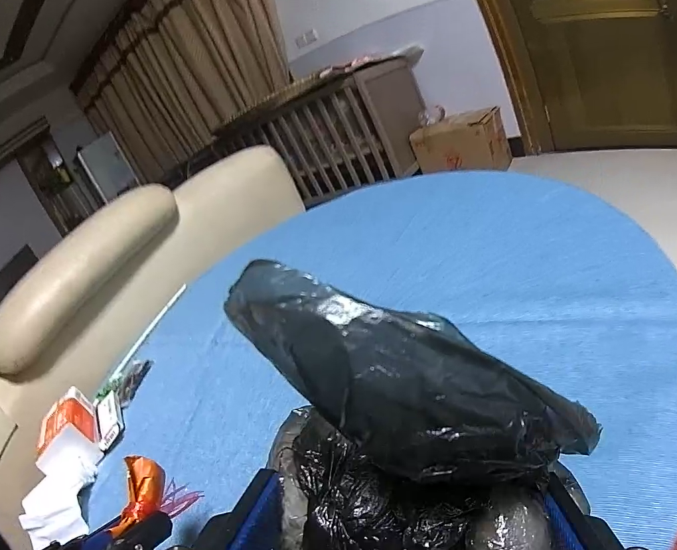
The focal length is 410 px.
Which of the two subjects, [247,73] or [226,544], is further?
[247,73]

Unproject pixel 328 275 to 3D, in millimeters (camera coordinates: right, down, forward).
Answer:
(-13, 0, 541)

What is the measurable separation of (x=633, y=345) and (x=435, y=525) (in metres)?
0.232

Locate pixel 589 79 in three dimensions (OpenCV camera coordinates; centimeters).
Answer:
(137.3, -125.8, 189.3)

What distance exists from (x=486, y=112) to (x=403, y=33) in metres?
0.753

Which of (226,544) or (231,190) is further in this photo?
(231,190)

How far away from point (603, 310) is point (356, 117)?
200.3 cm

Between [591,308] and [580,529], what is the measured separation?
26.6cm

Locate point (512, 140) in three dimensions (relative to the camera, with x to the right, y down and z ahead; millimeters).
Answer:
(1050, -908, 2351)

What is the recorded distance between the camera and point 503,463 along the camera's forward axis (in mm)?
78

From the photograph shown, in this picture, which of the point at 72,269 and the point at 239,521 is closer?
the point at 239,521

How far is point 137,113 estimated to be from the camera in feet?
11.973

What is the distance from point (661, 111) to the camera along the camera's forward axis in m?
1.724

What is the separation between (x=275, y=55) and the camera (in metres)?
2.730

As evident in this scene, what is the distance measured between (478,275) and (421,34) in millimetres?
2406

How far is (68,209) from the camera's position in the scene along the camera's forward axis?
12.925ft

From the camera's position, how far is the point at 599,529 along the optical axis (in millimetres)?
63

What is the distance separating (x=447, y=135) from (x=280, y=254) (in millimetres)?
1711

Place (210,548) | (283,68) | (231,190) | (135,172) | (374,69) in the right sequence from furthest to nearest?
(135,172)
(283,68)
(374,69)
(231,190)
(210,548)

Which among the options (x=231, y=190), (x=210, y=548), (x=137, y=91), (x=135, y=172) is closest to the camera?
(x=210, y=548)

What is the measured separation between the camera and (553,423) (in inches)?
3.14

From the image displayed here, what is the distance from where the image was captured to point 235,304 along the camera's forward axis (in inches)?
3.63

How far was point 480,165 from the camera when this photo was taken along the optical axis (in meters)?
2.105
